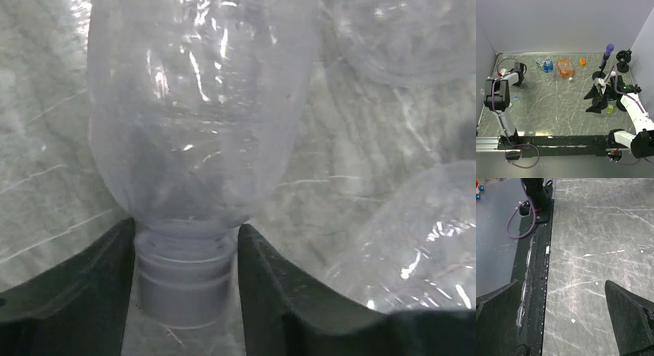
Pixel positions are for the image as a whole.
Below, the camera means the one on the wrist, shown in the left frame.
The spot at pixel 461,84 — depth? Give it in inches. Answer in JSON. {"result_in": 7.6}
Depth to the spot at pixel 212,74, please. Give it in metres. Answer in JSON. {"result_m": 0.105}
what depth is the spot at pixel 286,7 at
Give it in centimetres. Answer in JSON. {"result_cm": 11.2}
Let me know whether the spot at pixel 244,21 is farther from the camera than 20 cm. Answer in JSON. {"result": false}
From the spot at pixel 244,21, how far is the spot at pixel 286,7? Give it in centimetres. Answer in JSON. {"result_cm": 1.5}
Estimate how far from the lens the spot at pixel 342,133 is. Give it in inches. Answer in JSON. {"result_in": 7.0}
